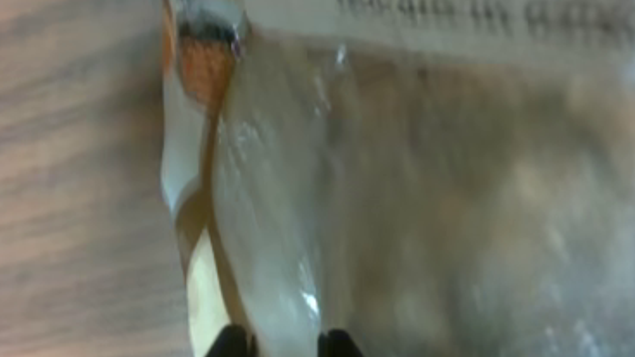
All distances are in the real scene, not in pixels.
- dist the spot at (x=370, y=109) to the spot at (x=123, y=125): 51 millimetres
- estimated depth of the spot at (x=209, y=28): 112 millimetres
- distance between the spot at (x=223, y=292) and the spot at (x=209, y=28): 61 millimetres
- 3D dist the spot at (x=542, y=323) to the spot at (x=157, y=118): 104 millimetres
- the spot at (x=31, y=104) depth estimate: 98 millimetres
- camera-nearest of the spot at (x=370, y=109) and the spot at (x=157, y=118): the spot at (x=157, y=118)
